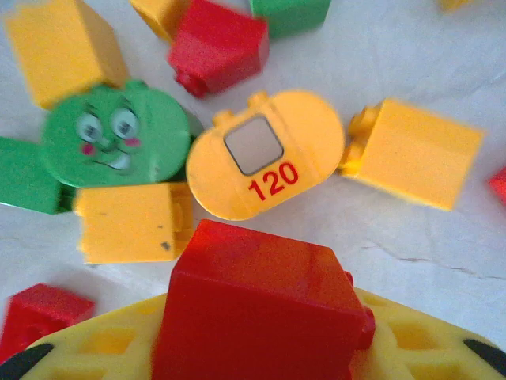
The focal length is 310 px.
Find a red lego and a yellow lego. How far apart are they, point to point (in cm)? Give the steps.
Red lego: at (220, 47), depth: about 11.9 cm
Yellow lego: at (66, 47), depth: about 12.4 cm
Difference in the image plane: about 6.3 cm
Depth difference = 12.4 - 11.9 = 0.5 cm
Straight-line distance = sqrt(difference in the image plane^2 + depth difference^2) = sqrt(6.3^2 + 0.5^2) = 6.3 cm
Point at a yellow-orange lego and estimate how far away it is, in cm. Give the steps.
Pixel: (134, 223)
Opposite edges: (84, 227), (192, 219)
Span in pixels = sqrt((192 - 84)^2 + (227 - 219)^2) = 108 px
True span: about 4.4 cm
Depth = focal length * true span / span in pixels = 310 * 4.4 / 108 = 12.6 cm
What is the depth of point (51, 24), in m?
0.124
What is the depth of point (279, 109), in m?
0.119
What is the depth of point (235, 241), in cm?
8.1
